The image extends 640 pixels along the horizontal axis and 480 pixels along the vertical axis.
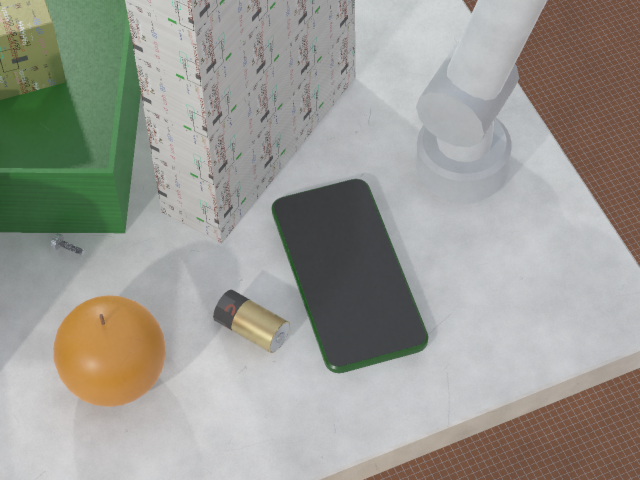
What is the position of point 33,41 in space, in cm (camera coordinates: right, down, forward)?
(-22.3, -15.4, 132.5)

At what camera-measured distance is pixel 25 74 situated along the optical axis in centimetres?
135.1

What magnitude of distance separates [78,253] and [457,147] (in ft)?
0.96

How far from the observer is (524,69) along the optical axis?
2371 millimetres

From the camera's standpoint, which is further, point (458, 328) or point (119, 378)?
point (458, 328)

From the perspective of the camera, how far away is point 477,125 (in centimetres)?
121.7

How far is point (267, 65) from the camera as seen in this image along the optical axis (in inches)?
47.66

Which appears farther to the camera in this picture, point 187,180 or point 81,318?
point 187,180

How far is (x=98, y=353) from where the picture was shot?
1151 millimetres

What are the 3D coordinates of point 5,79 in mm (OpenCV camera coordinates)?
(-249, -127, 1348)

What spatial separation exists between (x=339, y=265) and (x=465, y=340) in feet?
0.36

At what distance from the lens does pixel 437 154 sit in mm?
1282

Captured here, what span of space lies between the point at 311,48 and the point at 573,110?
1.12 meters

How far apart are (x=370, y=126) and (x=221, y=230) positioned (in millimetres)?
158

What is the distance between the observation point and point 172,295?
1.26 meters

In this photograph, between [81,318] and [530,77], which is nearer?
[81,318]

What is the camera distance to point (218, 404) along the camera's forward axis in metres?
1.20
